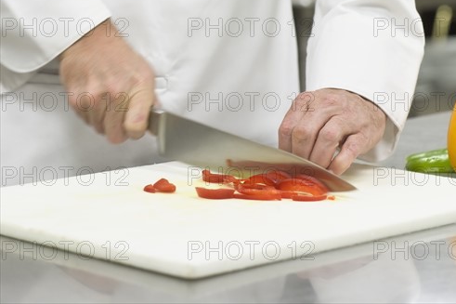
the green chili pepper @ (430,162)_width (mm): 25
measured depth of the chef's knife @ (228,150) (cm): 168.1
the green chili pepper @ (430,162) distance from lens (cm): 180.3
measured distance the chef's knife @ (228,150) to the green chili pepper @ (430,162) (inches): 10.3
